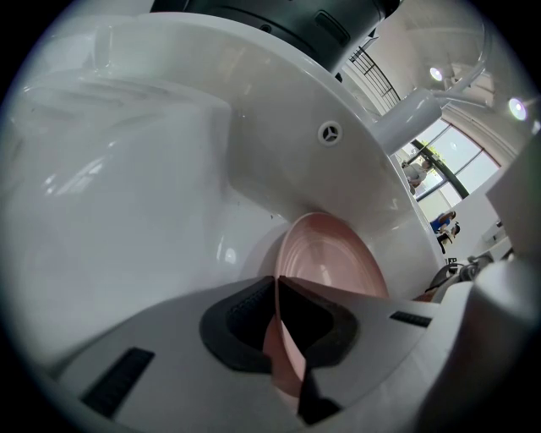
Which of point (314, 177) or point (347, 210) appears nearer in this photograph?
point (314, 177)

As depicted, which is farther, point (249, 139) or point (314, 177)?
point (314, 177)

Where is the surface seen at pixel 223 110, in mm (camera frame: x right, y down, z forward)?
(-41, -88, 86)

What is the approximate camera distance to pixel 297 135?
0.389 ft

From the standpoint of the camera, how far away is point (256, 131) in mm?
113

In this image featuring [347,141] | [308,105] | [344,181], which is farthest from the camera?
[344,181]

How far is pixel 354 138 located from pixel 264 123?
0.333ft

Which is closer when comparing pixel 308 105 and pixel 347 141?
pixel 308 105

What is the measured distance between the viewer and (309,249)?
0.17 metres

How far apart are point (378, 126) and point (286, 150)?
0.482ft

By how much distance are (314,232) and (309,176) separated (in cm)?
8.2

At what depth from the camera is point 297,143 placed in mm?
124

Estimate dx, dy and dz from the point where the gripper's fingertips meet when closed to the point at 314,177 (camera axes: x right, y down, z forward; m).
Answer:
(0.044, -0.101, 0.044)

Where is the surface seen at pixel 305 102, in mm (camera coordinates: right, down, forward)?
(31, -105, 95)

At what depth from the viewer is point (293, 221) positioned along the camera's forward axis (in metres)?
0.18

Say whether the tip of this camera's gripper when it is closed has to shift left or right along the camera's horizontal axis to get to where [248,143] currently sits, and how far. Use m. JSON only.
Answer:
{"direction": "left", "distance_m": 0.032}

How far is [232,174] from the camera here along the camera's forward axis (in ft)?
0.45

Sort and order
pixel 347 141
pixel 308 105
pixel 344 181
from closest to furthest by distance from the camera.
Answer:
pixel 308 105, pixel 347 141, pixel 344 181

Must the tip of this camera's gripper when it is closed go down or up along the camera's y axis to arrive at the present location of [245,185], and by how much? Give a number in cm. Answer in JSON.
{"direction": "up", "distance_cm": 8.8}

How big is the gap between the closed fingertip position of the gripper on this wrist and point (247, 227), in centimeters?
6.0

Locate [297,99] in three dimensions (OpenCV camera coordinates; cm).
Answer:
(2.3, -10.7, 9.3)

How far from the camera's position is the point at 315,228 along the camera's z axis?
185 mm

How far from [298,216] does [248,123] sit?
0.14 metres

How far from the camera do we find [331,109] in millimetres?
98

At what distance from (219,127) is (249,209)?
9.1cm

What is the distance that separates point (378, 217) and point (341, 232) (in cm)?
9.2

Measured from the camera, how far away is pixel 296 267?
0.15 meters
